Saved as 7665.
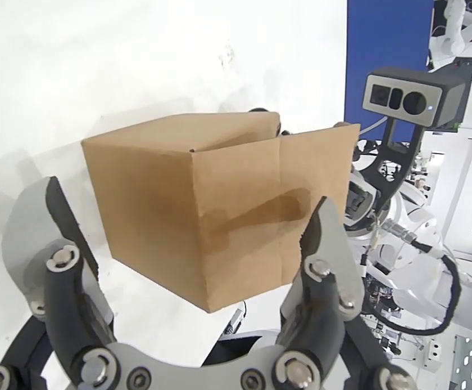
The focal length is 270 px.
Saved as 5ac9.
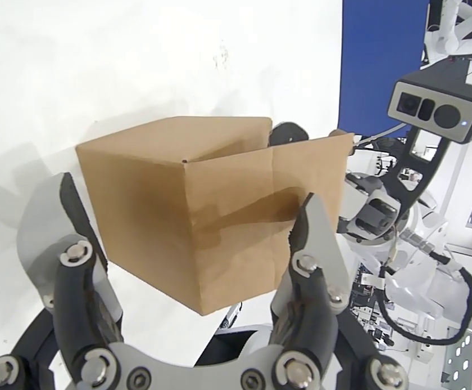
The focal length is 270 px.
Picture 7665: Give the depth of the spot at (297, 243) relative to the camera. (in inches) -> 5.8
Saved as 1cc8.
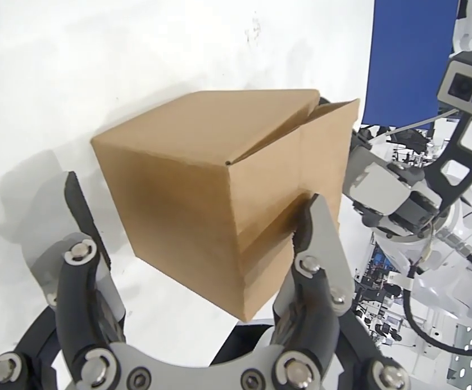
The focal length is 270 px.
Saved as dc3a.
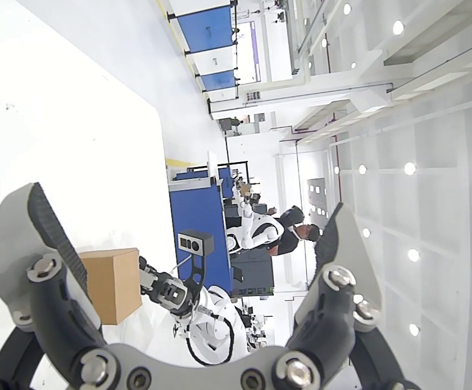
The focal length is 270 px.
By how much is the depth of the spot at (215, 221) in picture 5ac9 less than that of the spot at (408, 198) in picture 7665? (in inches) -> 8.7
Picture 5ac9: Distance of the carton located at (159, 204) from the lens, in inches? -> 4.5
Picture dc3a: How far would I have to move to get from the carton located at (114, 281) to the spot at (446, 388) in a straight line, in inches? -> 280.4
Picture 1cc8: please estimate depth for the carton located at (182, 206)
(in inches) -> 4.1
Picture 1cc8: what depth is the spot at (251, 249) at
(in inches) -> 4.2
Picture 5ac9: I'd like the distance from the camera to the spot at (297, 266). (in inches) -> 3.7
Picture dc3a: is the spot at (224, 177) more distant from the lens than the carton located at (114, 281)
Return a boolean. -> True
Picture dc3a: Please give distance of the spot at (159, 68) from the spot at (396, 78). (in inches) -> 177.4
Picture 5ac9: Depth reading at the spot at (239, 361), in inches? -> 2.4
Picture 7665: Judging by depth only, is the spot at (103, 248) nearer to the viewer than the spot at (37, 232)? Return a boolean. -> False
